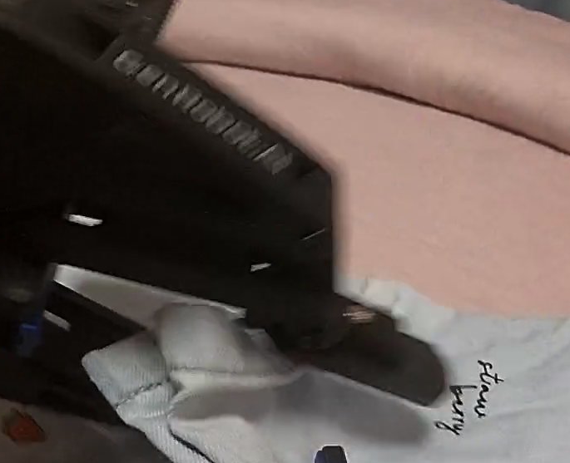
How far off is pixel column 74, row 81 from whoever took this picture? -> 0.065m.
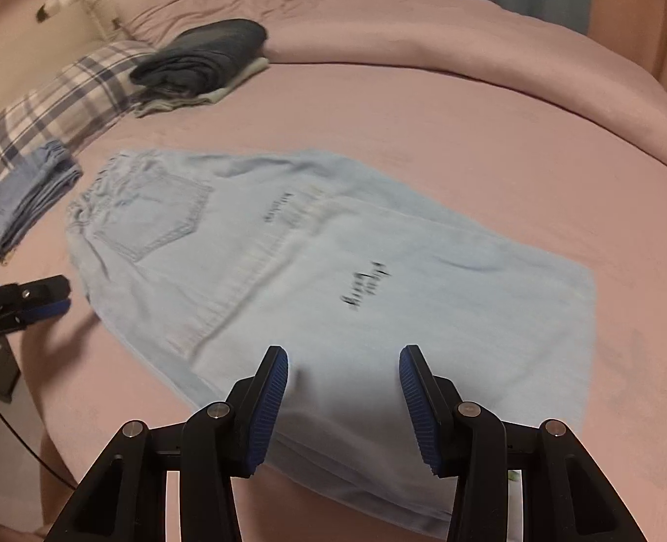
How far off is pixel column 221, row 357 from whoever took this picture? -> 0.158m.
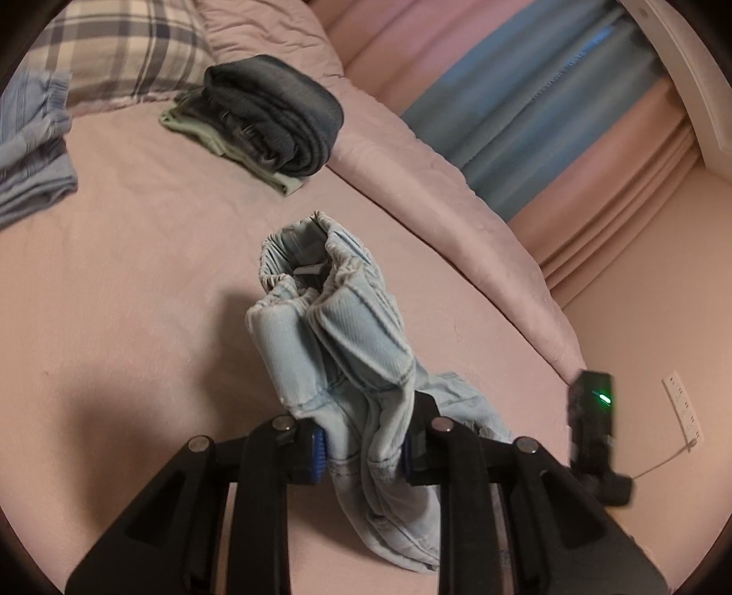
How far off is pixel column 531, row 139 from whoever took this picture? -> 1.029m.
